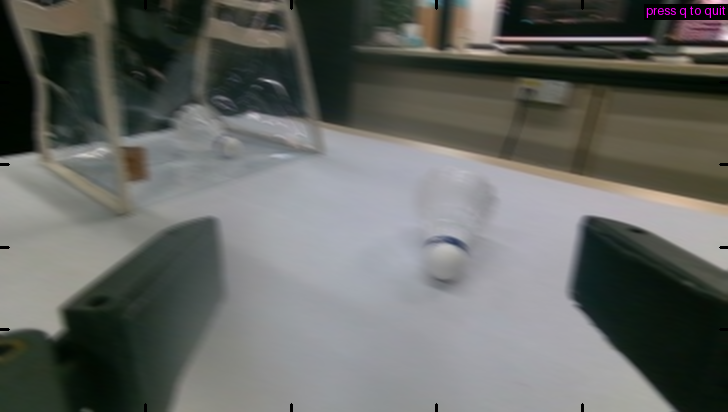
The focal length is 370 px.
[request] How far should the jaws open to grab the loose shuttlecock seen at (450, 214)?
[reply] approximately 2.0 inches
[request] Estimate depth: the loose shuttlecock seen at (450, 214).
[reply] approximately 10.2 inches
